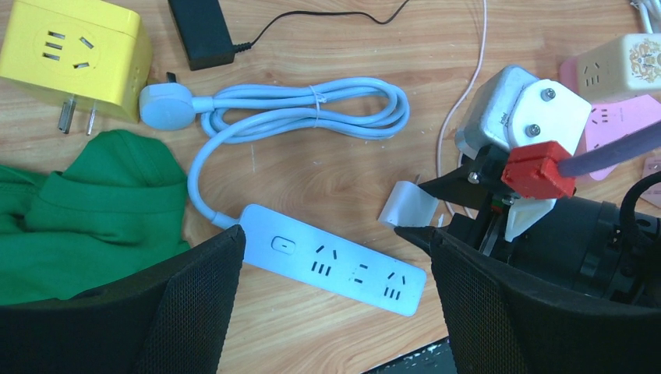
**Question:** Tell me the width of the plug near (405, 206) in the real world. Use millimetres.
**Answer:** 44 millimetres

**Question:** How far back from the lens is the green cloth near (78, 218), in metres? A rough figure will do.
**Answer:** 0.21 metres

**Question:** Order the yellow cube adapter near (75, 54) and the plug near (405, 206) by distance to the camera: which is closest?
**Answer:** the yellow cube adapter

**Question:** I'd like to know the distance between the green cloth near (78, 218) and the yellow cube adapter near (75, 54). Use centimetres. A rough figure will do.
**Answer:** 10 centimetres

